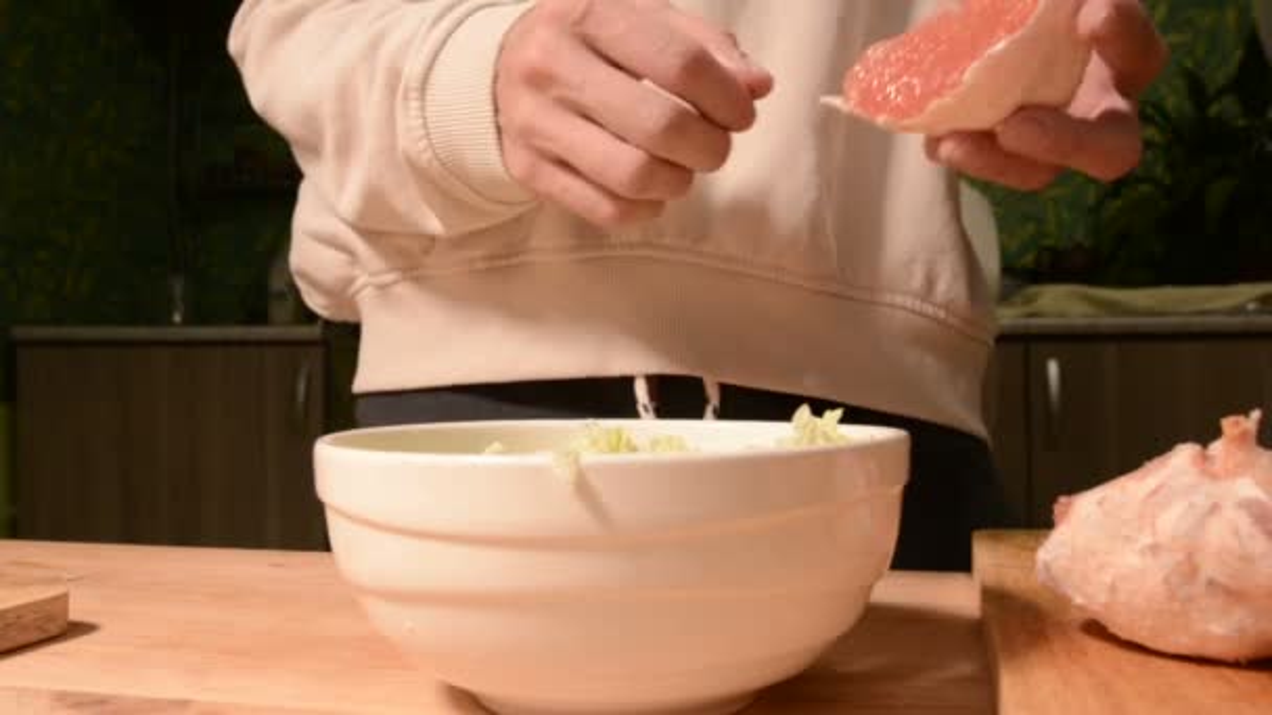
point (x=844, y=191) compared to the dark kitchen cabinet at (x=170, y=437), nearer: point (x=844, y=191)
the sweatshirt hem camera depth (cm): 110.9
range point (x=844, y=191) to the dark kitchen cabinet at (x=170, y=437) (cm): 159.8
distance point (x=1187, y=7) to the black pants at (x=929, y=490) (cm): 159.2
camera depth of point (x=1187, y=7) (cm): 258.6
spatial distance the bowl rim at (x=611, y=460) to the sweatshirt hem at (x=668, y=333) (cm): 35.7
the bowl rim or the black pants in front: bowl rim
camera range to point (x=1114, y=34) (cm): 98.2
